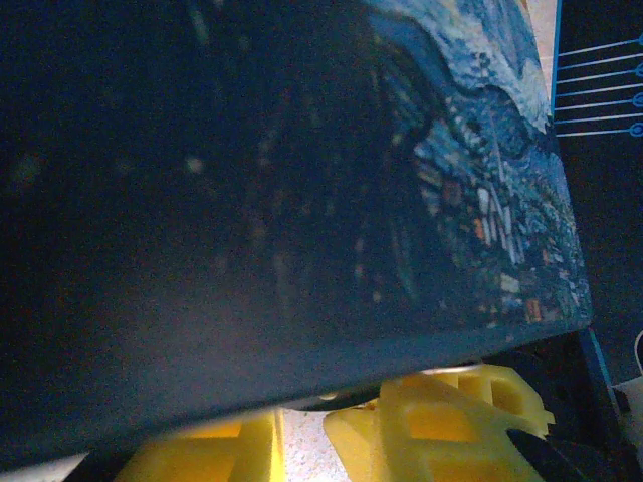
Estimate how far from the lens the surface at (541,32) is.
Options: 43.6cm | 88.1cm | 359.9cm | 178.0cm
43.6cm
Does the surface at (554,387) lie beyond 30cm of the camera?
Options: No | Yes
No
Which is the more faraway one, the surface at (425,409) or the surface at (619,265)?
Options: the surface at (619,265) | the surface at (425,409)
the surface at (619,265)
Is it the case that the surface at (614,312) is closer to the camera than the surface at (553,440)?
Options: No | Yes
No
What's the range from the camera to the surface at (625,131)?
Options: 26.9cm | 50.9cm
50.9cm
Could you tell me how far apart the surface at (554,387) and the surface at (541,32) really are?
Options: 13.8cm | 44.7cm | 24.8cm | 7.6cm
44.7cm
